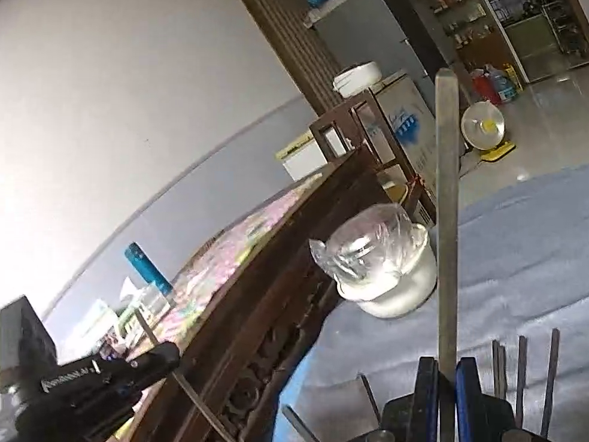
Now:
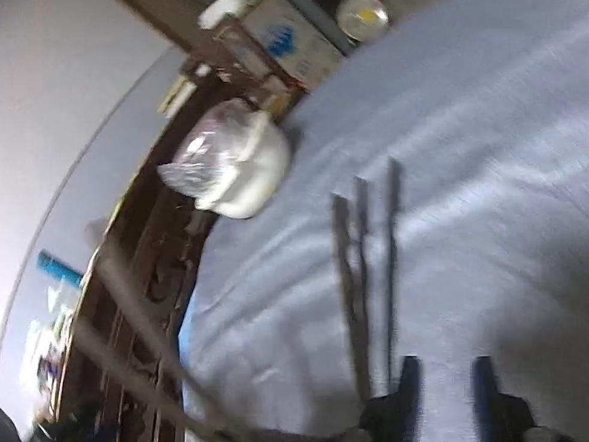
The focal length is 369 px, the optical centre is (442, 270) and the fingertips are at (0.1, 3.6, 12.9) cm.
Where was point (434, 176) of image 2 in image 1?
[588, 354]
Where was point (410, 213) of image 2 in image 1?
[564, 380]
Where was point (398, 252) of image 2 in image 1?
[552, 411]
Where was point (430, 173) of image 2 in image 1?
[584, 350]
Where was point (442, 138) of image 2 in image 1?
out of view
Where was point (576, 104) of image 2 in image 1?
out of view
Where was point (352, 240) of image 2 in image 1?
[509, 387]
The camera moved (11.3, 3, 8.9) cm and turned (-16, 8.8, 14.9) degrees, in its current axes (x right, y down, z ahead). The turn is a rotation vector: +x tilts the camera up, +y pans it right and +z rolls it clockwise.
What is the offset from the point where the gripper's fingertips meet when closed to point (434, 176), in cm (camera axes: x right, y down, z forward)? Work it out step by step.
Match in image 1: (588, 354)
Lens distortion: too large to triangulate
Depth ≈ 32.1 cm
Right of the camera ≈ -0.7 cm
Down from the camera ≈ -8.4 cm
From the fingertips = (right, down, depth) − fingertips = (-0.7, -8.4, 32.1) − (0.1, 3.6, 12.9) = (-0.8, -12.0, 19.2) cm
Would the fingertips close on that exact spot? no
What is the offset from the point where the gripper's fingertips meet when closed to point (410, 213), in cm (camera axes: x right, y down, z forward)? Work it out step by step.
Match in image 1: (564, 380)
Lens distortion: too large to triangulate
Depth ≈ 31.5 cm
Right of the camera = (x − centre x) × depth ÷ focal length = (410 − 442) × 31.5 ÷ 369 = -2.7 cm
Down from the camera = (y − centre y) × depth ÷ focal length = (213 − 270) × 31.5 ÷ 369 = -4.9 cm
From the fingertips = (right, down, depth) − fingertips = (-2.7, -4.9, 31.5) − (0.1, 3.6, 12.9) = (-2.8, -8.5, 18.6) cm
Would the fingertips close on that exact spot? no
